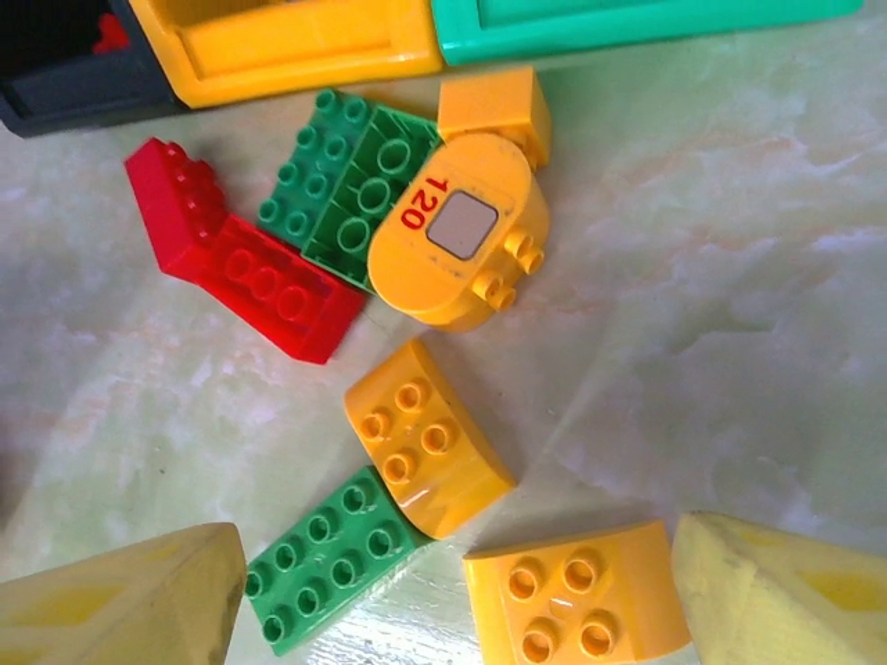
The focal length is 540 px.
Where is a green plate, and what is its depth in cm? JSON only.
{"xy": [354, 180], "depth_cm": 20.4}
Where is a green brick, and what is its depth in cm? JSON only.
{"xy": [330, 554], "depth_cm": 17.6}
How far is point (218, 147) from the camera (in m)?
0.26
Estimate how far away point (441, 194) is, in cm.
17.2
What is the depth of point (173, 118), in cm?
27.6
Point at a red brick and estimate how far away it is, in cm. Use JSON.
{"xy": [236, 256], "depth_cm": 21.3}
